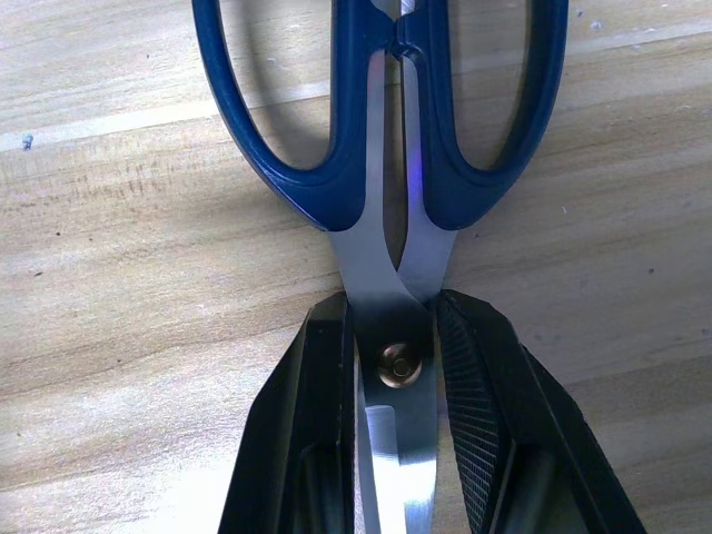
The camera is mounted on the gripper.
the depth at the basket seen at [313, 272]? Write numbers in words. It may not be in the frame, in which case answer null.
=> null
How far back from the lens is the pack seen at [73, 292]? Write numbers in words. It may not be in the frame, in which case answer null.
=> null
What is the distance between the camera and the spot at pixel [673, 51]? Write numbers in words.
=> Eleven centimetres
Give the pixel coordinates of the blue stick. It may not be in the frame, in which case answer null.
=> null
